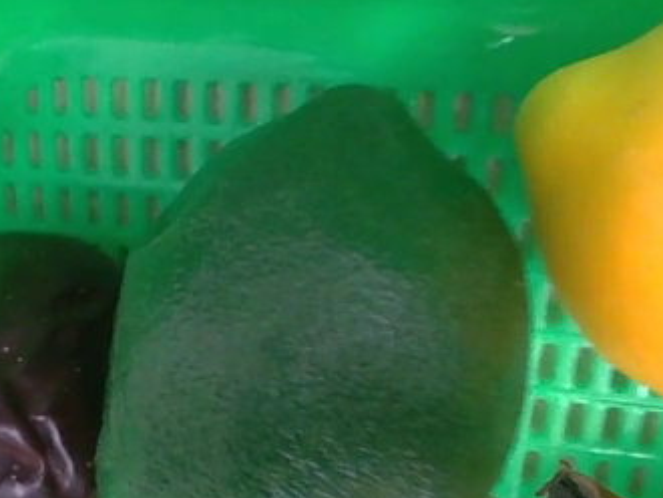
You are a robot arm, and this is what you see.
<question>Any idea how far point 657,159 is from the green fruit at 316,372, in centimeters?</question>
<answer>Estimated: 4.6 cm.</answer>
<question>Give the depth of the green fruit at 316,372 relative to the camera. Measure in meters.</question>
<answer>Somewhere near 0.097 m.</answer>
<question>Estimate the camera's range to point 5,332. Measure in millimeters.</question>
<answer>Around 123 mm.</answer>
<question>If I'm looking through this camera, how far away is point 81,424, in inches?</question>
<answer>It's roughly 4.9 in from the lens.</answer>
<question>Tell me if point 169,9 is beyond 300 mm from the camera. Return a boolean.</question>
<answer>false</answer>
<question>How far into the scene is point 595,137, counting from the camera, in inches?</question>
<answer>Its depth is about 4.0 in.</answer>
